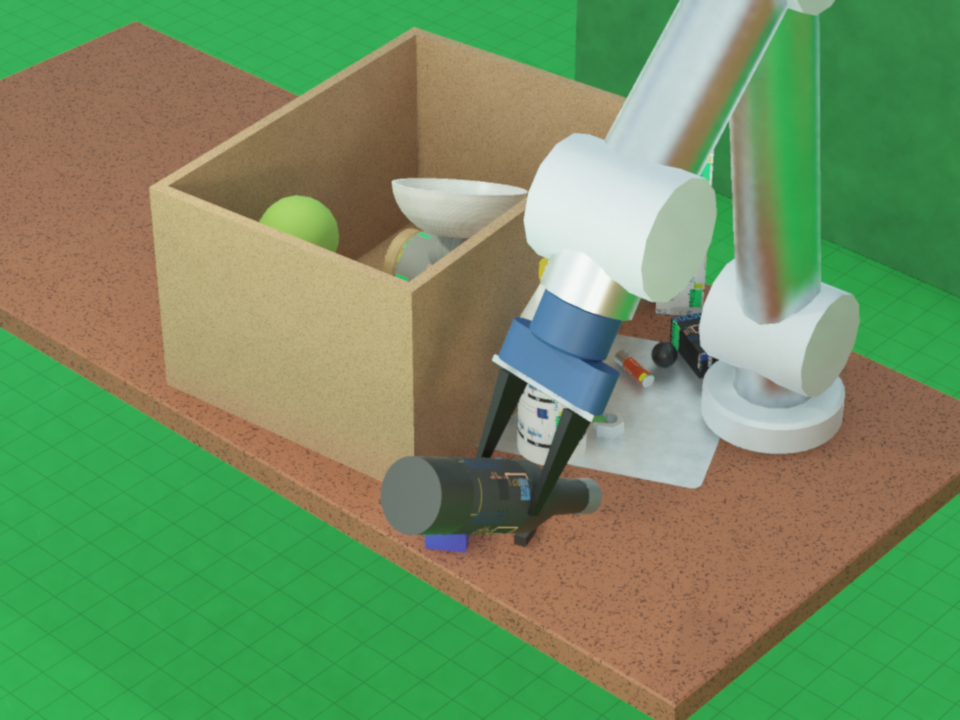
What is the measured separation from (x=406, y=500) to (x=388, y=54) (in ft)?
2.356

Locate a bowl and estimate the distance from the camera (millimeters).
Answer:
(454,207), 2174 millimeters

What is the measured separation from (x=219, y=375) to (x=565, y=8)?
2.296m

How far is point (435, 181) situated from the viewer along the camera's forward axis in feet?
7.503

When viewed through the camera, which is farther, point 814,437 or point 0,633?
point 0,633

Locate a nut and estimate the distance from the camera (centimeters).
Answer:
(610, 425), 218.2 centimeters

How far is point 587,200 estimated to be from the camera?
5.793ft

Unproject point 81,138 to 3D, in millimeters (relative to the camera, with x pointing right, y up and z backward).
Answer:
(-452, 252, -2657)

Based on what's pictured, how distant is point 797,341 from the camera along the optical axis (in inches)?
82.53

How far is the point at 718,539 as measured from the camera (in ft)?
6.779

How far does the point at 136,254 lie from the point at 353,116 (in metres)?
0.290

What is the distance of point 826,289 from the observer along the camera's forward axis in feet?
6.957

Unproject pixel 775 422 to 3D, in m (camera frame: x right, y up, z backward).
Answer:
(0.272, -0.057, -2.150)

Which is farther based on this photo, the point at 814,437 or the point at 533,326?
the point at 814,437

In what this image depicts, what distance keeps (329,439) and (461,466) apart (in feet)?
1.250

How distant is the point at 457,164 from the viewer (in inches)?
96.07

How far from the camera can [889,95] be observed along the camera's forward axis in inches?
136.78

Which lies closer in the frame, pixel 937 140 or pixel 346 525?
pixel 346 525

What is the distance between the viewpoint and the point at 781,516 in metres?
2.093
